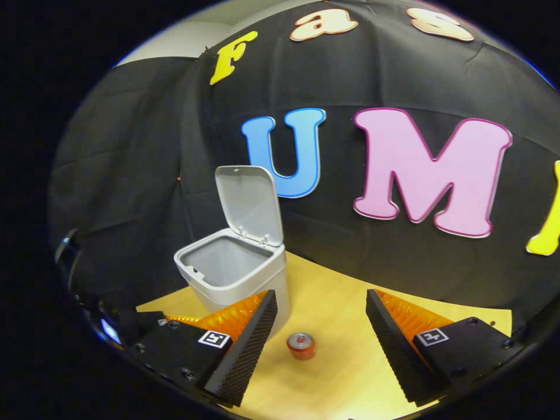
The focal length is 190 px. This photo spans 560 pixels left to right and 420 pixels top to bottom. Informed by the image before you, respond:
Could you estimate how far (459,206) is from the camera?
9.95 inches

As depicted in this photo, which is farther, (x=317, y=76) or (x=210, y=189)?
(x=210, y=189)

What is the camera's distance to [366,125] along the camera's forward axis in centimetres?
34.2

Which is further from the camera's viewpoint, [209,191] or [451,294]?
[209,191]

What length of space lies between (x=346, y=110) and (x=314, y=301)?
626 mm

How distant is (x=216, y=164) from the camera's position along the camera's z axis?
0.840 metres

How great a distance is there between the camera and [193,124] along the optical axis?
0.717m

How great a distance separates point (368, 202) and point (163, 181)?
0.890 metres

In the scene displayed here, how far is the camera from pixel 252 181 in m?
0.367

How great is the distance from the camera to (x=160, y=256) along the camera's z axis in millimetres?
835

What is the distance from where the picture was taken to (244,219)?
44.6 centimetres

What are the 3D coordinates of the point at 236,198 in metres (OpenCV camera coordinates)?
(-0.101, -0.031, 0.424)

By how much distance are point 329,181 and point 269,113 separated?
320mm

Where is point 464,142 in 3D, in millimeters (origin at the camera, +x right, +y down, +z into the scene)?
(336, -155, 198)

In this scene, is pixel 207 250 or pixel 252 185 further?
pixel 207 250

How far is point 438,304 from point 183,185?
45.53 inches

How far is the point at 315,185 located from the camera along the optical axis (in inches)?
20.65
